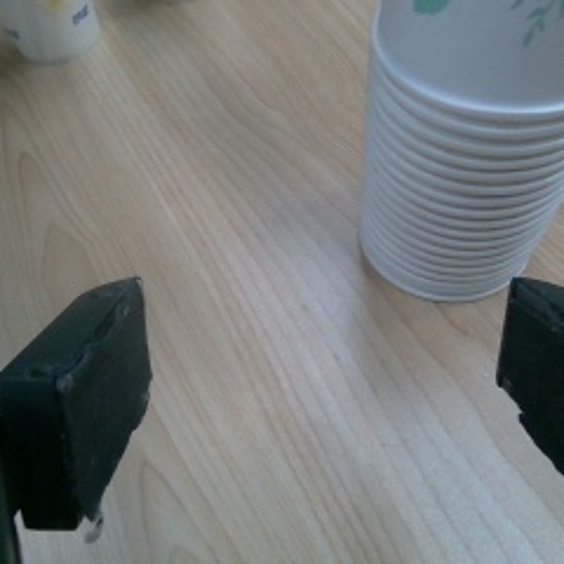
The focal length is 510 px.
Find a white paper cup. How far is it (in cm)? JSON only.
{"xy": [50, 27], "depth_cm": 29.7}
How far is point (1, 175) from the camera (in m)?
0.267
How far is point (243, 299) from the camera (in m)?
0.214
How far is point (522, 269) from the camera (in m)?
0.209
